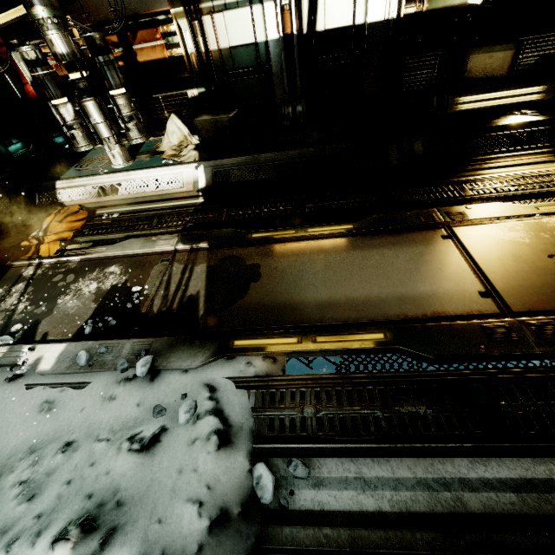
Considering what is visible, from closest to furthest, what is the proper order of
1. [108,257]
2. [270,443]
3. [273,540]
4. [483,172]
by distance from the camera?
1. [273,540]
2. [270,443]
3. [108,257]
4. [483,172]

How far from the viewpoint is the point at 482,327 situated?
238cm

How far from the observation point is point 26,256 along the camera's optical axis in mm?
4156

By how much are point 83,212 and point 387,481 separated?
231 inches

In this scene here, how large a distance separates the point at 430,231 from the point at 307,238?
1.53 metres

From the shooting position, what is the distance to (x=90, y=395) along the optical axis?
7.95ft

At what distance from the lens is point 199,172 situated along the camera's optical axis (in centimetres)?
502

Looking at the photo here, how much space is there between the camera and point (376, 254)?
3.29 meters

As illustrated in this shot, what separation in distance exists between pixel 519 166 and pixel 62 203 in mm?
7939

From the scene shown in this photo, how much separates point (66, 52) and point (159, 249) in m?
3.40

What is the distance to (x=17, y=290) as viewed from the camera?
3.73 meters

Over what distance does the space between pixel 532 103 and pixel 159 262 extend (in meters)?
6.58

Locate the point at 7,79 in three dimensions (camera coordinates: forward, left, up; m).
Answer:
(7.07, 6.88, 5.05)

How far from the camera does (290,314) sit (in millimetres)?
2820

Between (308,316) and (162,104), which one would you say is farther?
(162,104)

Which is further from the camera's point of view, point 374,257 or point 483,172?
point 483,172

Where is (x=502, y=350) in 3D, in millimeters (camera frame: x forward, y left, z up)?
(2215, -1796, -585)

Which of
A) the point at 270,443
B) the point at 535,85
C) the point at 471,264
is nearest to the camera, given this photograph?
the point at 270,443

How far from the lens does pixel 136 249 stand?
13.1ft

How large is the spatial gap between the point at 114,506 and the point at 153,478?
9.0 inches

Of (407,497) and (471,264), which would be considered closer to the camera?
(407,497)

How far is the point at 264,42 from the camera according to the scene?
17.2 feet

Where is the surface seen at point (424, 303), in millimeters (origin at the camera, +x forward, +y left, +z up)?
(2699, -1430, -249)
